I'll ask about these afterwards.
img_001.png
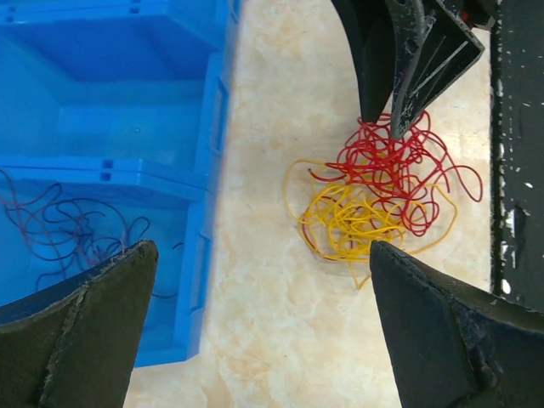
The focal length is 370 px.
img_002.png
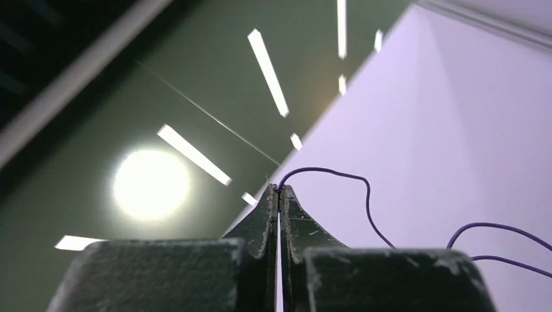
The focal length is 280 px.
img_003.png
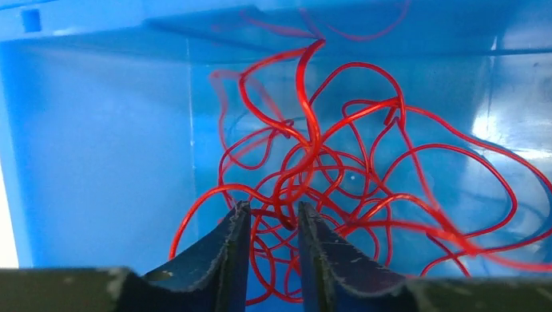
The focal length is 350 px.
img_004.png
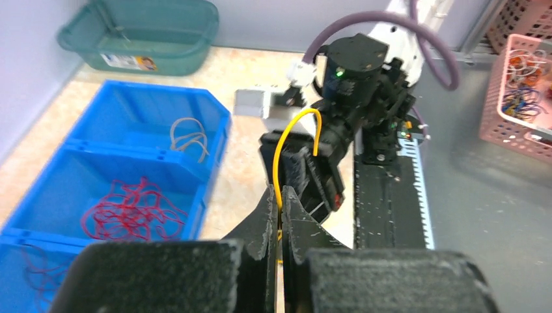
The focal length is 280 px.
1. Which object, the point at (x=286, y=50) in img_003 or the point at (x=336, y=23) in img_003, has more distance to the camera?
the point at (x=286, y=50) in img_003
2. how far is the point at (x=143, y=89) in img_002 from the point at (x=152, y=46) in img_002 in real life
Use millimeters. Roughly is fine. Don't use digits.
two hundred thirteen millimetres
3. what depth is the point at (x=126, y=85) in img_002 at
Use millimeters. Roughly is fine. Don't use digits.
one thousand ninety-four millimetres
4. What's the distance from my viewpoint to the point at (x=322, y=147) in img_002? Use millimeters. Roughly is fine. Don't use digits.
seven hundred sixty-three millimetres
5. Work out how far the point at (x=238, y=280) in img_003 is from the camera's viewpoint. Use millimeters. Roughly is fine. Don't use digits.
one hundred twenty millimetres
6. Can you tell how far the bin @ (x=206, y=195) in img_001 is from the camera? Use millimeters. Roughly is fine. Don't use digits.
three hundred thirty-eight millimetres
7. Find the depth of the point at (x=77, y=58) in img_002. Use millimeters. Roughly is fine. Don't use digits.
one thousand one hundred forty-five millimetres
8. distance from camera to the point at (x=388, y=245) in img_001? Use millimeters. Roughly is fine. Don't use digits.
one hundred thirty-eight millimetres
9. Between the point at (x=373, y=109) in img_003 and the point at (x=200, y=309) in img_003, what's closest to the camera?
the point at (x=200, y=309) in img_003
